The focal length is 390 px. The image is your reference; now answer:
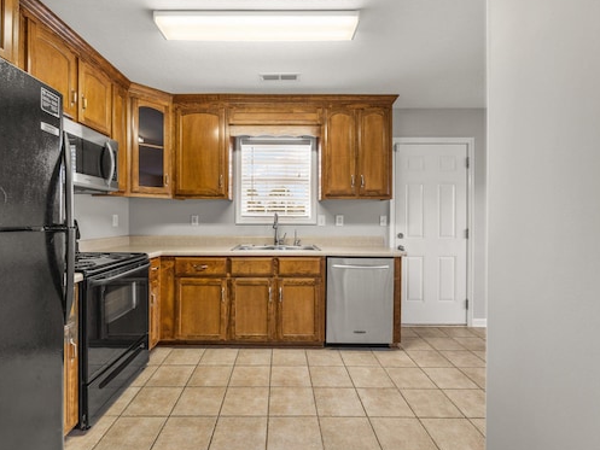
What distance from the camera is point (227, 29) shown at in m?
2.38

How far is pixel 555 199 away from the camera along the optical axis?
62 cm

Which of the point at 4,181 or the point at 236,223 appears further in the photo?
the point at 236,223

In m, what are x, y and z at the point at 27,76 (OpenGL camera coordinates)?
(-0.92, 0.50, -1.27)

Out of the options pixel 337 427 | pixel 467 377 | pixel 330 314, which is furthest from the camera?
pixel 330 314

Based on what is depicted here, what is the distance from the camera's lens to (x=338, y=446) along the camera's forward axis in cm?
204

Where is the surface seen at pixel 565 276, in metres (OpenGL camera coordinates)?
(0.39, -0.08, -0.59)

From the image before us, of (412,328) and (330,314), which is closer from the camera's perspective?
(330,314)

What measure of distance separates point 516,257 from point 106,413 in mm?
2478

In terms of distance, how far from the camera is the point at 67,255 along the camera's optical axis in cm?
153

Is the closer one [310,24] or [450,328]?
[310,24]

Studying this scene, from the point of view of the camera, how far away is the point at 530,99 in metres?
0.68

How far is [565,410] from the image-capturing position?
587mm

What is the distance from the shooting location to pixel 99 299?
2241 mm

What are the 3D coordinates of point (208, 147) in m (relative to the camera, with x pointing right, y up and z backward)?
(-0.90, 0.76, -3.77)

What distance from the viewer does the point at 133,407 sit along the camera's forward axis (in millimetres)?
2406

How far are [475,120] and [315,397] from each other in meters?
3.41

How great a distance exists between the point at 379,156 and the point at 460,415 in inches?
91.3

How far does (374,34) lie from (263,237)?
2285 millimetres

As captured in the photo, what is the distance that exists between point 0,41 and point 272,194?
9.21 feet

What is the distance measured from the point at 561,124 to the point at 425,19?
84.0 inches

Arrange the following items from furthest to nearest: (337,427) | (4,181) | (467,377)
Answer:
1. (467,377)
2. (337,427)
3. (4,181)

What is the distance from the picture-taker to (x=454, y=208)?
435 centimetres
